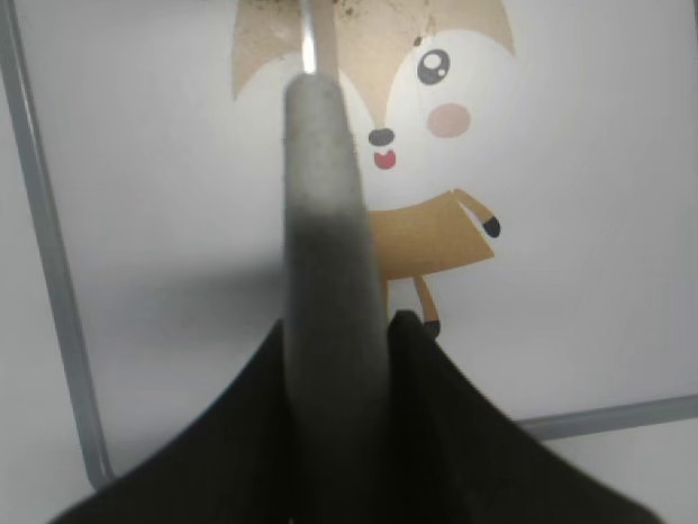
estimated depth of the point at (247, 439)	7.5 cm.
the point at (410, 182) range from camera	17.4 cm.
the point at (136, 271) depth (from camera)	18.2 cm.
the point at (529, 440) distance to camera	7.4 cm.
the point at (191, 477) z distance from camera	6.6 cm.
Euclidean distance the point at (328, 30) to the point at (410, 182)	5.3 cm.
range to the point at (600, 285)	17.8 cm.
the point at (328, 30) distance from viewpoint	16.8 cm.
